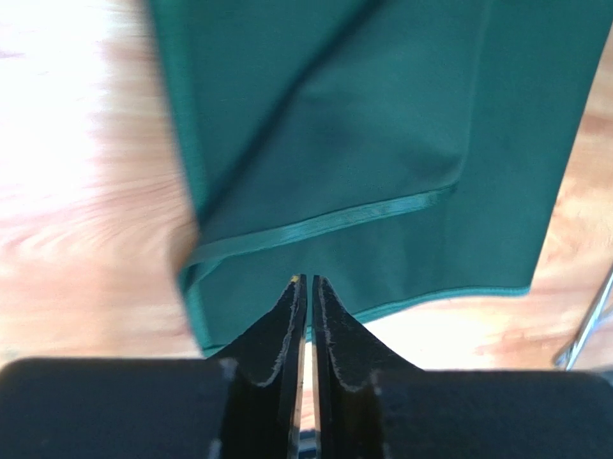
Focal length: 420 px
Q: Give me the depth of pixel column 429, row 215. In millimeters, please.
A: Roughly 261 millimeters.
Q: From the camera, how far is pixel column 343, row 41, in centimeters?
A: 19.0 centimeters from the camera.
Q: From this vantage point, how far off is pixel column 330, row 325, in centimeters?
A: Pixel column 330, row 325 sits about 9.7 centimeters away.
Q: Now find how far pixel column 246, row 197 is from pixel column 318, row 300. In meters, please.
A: Looks like 0.104 meters.
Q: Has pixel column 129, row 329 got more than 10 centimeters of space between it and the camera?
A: yes
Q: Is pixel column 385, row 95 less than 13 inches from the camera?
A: yes
